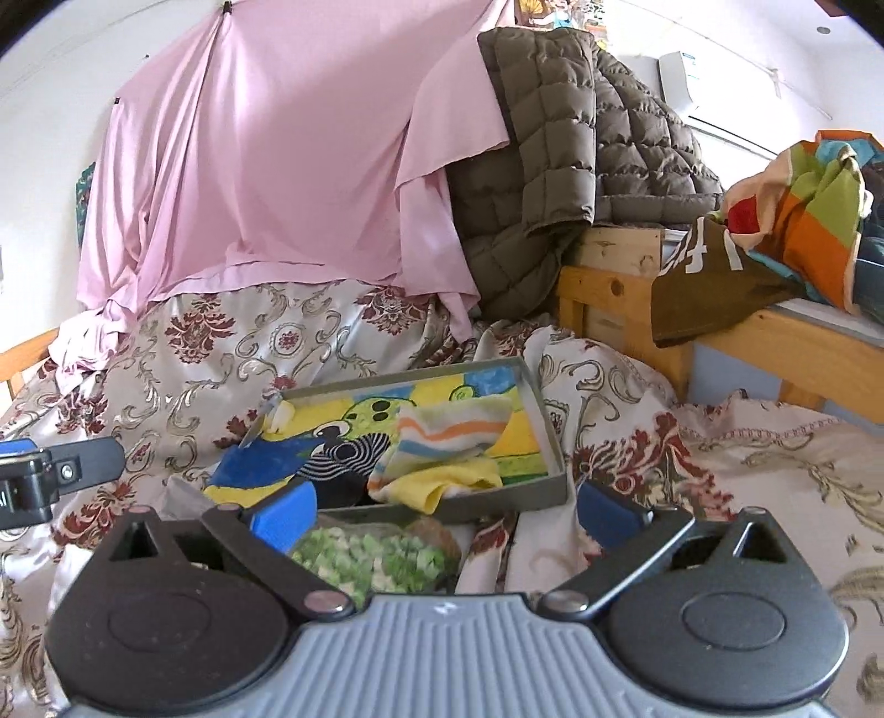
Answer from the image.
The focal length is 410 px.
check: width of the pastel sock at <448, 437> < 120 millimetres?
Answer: yep
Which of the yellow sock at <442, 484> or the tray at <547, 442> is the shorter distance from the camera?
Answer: The yellow sock is closer.
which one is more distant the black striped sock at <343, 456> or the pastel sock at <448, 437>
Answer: The black striped sock is further.
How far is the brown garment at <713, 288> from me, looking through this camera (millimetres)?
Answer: Maybe 342 millimetres.
